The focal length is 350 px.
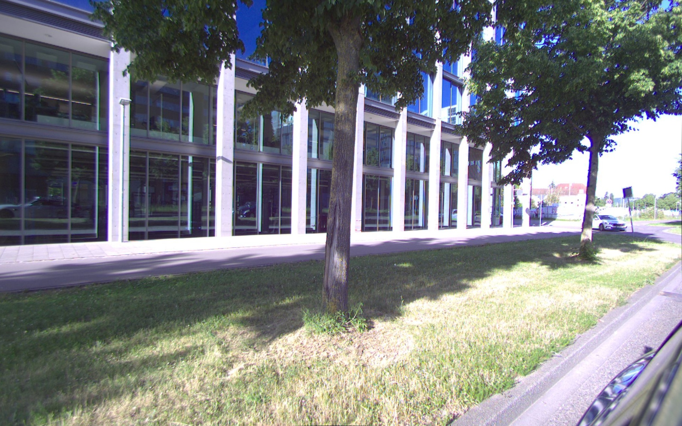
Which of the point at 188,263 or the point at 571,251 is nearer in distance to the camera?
the point at 188,263

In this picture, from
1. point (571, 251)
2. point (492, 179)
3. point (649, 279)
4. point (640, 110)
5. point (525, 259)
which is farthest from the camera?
point (492, 179)

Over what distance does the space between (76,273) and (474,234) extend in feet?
60.5

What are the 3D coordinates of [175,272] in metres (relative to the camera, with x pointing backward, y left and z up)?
(-7.52, 3.44, -1.31)

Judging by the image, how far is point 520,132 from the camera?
39.9ft

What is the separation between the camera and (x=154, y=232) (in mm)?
16116

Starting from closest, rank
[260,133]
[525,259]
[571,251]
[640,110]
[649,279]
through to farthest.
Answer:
[649,279], [525,259], [640,110], [571,251], [260,133]

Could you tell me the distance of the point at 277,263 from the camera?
891cm

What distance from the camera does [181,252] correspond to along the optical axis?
33.0 feet

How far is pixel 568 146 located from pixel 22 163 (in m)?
19.0

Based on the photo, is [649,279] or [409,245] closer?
[649,279]

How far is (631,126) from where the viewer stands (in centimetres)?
1099

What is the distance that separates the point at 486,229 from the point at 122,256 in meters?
22.7

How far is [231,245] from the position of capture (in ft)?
38.8

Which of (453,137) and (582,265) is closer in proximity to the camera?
(582,265)

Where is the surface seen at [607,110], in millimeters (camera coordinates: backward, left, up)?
(-10330, -7954, 2786)

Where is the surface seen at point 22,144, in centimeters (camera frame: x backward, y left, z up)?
(-1177, 1047, 206)

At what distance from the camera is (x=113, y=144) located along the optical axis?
11770 millimetres

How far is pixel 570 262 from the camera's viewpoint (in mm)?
9658

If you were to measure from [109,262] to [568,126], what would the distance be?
45.3 ft

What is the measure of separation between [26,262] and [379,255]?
9062 mm

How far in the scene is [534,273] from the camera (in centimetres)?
771

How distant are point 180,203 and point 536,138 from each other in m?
13.8
